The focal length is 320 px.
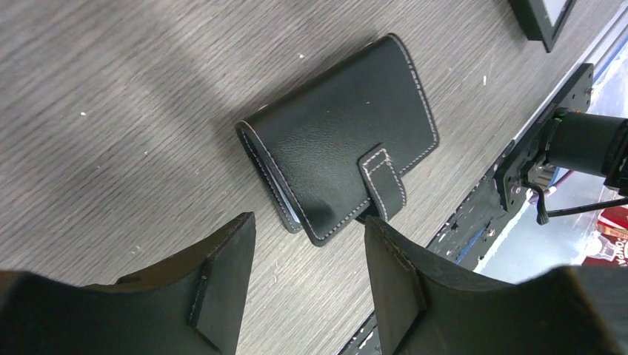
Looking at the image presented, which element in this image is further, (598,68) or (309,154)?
(598,68)

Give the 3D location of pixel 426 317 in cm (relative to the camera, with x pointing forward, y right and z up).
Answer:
(6.6, 2.3, -2.9)

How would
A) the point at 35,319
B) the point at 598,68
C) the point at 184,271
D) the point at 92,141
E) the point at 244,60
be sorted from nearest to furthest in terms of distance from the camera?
the point at 35,319, the point at 184,271, the point at 92,141, the point at 244,60, the point at 598,68

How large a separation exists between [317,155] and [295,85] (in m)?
0.04

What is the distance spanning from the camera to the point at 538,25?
256 mm

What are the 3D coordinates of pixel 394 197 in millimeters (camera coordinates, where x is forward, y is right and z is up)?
(177, 44, -11)

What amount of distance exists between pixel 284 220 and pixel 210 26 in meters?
0.10

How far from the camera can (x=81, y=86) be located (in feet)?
0.38

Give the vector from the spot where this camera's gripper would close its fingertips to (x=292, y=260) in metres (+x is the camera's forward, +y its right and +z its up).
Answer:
(0.055, -0.011, -0.034)

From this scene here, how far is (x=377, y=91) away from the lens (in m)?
0.17

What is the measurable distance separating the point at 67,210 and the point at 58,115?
3.7 centimetres

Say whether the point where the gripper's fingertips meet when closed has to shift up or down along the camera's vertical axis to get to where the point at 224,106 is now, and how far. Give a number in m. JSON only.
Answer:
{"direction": "up", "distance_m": 0.052}

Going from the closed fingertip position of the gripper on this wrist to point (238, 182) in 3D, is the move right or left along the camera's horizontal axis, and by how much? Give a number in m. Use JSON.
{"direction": "left", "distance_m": 0.036}

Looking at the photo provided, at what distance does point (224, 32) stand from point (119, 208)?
0.09m

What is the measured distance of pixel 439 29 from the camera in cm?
21.7

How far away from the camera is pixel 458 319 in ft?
0.17

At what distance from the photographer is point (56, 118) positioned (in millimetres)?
114

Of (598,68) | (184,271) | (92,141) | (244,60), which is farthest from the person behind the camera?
(598,68)

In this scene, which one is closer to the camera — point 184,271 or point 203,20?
point 184,271

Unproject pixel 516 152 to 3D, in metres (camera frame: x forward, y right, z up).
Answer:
(0.338, 0.216, 0.027)

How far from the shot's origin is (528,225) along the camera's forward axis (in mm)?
442

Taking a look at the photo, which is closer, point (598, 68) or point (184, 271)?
point (184, 271)

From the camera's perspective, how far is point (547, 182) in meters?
0.37

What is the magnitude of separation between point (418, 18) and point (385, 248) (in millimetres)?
168

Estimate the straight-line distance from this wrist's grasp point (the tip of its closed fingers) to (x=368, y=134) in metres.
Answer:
0.06

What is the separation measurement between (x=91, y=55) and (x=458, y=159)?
27.2 cm

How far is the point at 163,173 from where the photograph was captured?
142 mm
